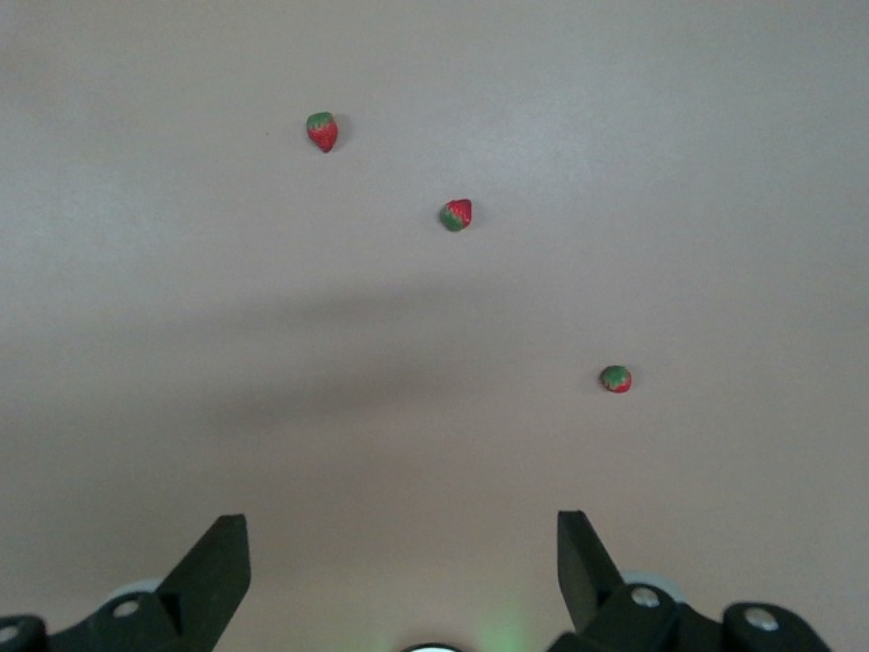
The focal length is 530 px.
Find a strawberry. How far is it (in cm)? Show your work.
Position in the image: (321, 122)
Endpoints: (322, 113), (322, 150)
Size in pixels = 150 - 113 = 37 px
Actual size ≈ 3.7 cm
Depth = focal length * actual size / size in pixels = 530 * 3.7 / 37 = 53.0 cm
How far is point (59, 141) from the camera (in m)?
0.574
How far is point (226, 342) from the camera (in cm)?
62.0
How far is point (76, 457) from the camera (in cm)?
65.5
